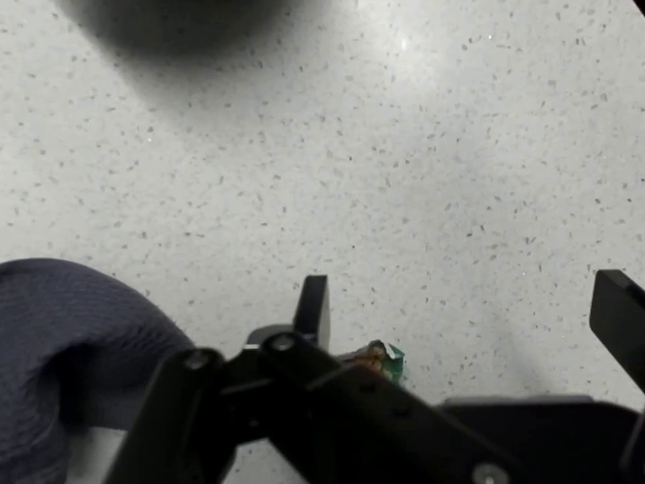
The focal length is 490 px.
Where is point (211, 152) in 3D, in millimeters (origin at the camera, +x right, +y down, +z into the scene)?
(-52, -43, 239)

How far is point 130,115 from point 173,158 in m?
0.03

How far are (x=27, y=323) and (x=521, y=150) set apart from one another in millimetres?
230

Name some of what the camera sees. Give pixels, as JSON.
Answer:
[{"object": "bar", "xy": [384, 361]}]

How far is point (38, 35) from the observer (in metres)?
0.23

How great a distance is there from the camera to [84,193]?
0.24 m

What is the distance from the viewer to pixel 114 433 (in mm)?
252

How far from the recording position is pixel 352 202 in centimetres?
24.0

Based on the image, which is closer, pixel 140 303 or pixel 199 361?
pixel 199 361

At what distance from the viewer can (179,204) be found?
0.793 feet

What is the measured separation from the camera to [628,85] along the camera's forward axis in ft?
0.77

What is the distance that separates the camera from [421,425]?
0.08m

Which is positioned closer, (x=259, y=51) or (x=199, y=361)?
(x=199, y=361)

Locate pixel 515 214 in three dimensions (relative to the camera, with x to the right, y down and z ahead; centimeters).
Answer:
(9.7, -1.4, 24.1)

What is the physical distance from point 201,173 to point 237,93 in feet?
0.14

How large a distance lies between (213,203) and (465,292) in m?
0.13

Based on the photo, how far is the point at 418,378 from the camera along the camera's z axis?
24.8cm
